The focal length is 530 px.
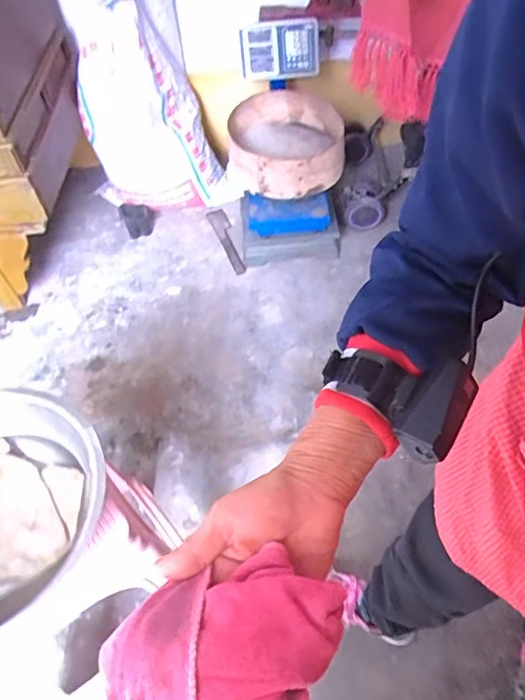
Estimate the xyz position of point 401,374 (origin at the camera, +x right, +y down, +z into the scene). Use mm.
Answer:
(98, 17, 371)

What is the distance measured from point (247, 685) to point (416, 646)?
943mm

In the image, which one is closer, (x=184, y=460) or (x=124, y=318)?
(x=184, y=460)

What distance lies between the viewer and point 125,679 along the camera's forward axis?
287 millimetres

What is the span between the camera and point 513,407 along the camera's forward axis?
46.2 centimetres

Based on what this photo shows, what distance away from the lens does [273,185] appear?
1.41 m

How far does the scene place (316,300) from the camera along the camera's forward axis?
160.7 centimetres

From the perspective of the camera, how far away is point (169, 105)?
1653 millimetres

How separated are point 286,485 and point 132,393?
1125 mm

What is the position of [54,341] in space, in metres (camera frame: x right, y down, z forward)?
(-0.606, -0.026, 1.575)

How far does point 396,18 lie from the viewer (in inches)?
43.88

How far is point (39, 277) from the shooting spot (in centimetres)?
169.0

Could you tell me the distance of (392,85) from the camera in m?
1.19

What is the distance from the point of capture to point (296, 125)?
1610 millimetres

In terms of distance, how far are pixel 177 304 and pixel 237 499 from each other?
4.282 feet

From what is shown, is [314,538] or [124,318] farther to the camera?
[124,318]

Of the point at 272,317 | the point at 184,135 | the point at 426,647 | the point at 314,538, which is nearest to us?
the point at 314,538

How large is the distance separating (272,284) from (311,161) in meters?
0.40

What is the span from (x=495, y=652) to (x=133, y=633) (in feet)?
3.13

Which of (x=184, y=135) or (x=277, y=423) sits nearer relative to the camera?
(x=277, y=423)

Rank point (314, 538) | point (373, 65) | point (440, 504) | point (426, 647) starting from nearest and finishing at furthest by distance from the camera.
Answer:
point (314, 538) → point (440, 504) → point (426, 647) → point (373, 65)

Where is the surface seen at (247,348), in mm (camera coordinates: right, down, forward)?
(-40, -4, 1489)

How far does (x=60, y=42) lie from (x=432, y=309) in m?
1.64
